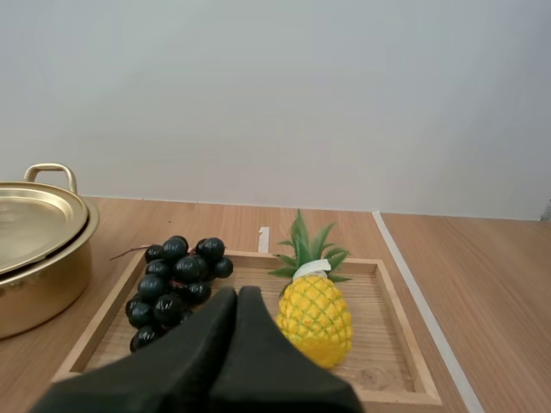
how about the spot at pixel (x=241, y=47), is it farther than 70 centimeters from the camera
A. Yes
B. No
B. No
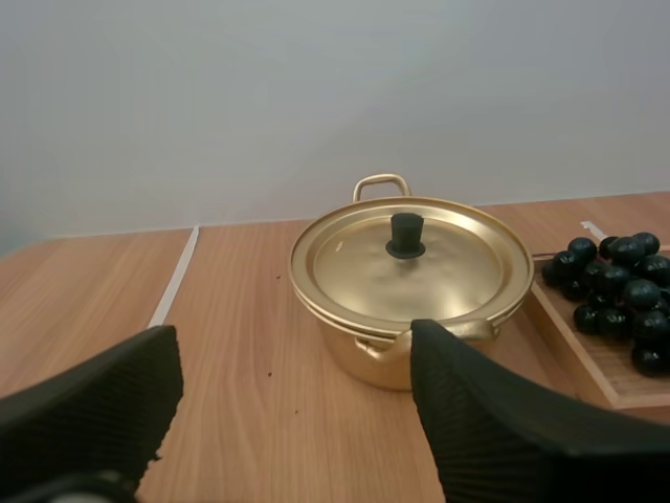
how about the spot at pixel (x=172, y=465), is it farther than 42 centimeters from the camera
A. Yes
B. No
B. No
